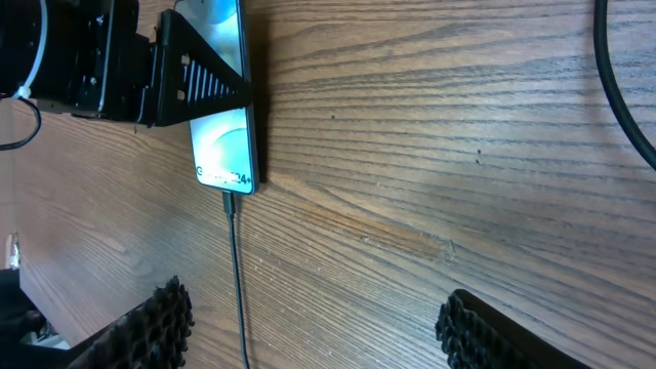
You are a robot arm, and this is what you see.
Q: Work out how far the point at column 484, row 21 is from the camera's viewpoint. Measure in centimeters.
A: 18.9 centimeters
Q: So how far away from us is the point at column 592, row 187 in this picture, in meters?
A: 0.168 meters
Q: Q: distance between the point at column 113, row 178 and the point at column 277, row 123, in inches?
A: 12.1 inches
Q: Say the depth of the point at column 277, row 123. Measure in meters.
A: 0.281 meters
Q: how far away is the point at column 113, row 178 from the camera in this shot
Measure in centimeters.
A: 45.3 centimeters
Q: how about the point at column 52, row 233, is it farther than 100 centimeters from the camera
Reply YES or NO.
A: NO
